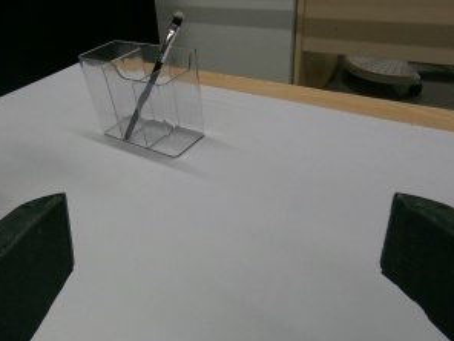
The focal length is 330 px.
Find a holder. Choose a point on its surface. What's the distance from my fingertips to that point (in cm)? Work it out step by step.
Where the fingertips would meet: at (222, 203), depth ≈ 11.2 cm
Holder: at (125, 88), depth ≈ 34.9 cm
Forward = object depth − fingertip depth = 34.9 − 11.2 = 23.7 cm
Right of the fingertips ≈ -8.3 cm
Down from the fingertips ≈ -10.6 cm
Total distance = √(forward² + right² + down²) = √(23.7² + (-8.3)² + (-10.6)²) = 27.3 cm
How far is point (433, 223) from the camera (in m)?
0.073
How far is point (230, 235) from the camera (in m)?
0.273
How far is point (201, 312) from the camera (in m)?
0.222
